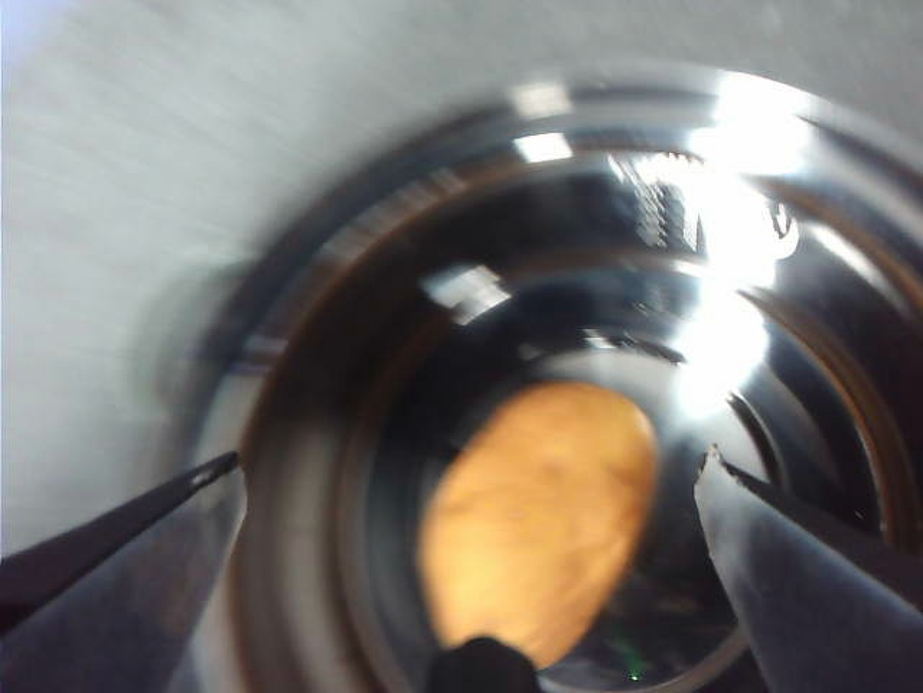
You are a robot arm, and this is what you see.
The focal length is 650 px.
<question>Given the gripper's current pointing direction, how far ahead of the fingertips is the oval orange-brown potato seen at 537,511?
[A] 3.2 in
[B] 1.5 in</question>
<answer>B</answer>
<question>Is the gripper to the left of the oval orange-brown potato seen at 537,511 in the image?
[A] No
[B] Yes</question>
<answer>B</answer>
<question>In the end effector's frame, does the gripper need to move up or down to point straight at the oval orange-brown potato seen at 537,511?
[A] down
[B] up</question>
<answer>A</answer>
